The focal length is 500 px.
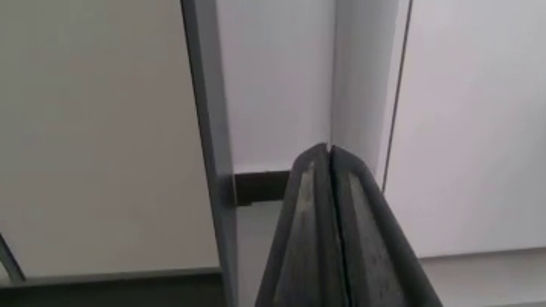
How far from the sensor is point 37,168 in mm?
503

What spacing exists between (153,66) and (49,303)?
0.435 meters

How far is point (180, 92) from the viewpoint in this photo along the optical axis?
0.463m

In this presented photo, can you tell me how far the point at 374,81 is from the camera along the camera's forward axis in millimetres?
508

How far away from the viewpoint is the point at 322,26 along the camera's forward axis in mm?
729

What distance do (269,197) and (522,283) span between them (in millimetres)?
433

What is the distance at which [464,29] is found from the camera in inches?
17.33

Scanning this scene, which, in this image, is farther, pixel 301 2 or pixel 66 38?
pixel 301 2

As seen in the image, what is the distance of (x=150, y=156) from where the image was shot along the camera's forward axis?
0.504 meters

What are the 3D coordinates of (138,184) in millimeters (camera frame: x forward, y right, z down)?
(524, -140, 33)

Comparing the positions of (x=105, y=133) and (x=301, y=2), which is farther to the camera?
(x=301, y=2)

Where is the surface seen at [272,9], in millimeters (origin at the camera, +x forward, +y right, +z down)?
(709, 0, -199)

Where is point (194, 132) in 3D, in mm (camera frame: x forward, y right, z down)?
(490, -76, -20)

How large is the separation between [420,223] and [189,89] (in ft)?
1.030

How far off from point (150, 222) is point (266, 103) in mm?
311

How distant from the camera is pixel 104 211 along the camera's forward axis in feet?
1.779

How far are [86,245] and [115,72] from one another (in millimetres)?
225

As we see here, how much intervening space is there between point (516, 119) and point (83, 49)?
41.9 centimetres

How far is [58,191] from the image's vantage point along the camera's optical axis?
1.713 feet

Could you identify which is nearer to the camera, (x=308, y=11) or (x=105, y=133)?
(x=105, y=133)

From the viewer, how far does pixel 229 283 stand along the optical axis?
0.629 meters
